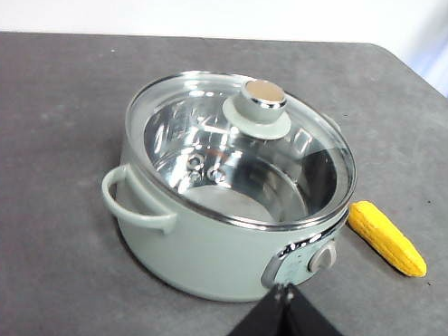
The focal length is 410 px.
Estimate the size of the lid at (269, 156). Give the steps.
Physical size ≈ 23.0 cm
Edges: (126, 125), (354, 175)
Apparent size = √((354 − 126)² + (175 − 125)²) = 233 px
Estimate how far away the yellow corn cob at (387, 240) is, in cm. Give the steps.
Physical size ≈ 4.0 cm
Edges: (378, 251), (398, 229)
Apparent size = √((398 − 378)² + (251 − 229)²) = 30 px
Depth = focal length × physical size / apparent size = 410 × 4.0 / 30 = 54.7 cm
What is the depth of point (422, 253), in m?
0.599
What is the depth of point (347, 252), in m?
0.551
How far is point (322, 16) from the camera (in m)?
0.976
